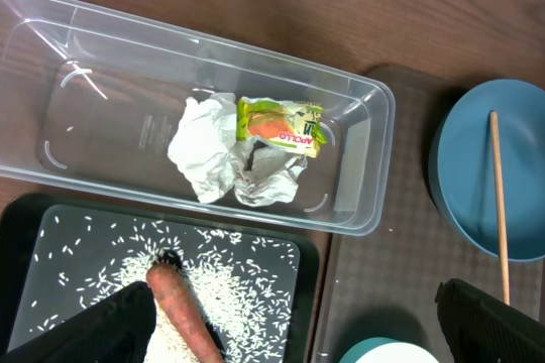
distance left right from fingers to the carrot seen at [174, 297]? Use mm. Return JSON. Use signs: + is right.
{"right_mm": -107}
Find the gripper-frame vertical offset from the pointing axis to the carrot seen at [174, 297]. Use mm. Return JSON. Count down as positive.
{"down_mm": 150}
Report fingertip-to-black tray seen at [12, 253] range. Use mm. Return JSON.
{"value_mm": 311}
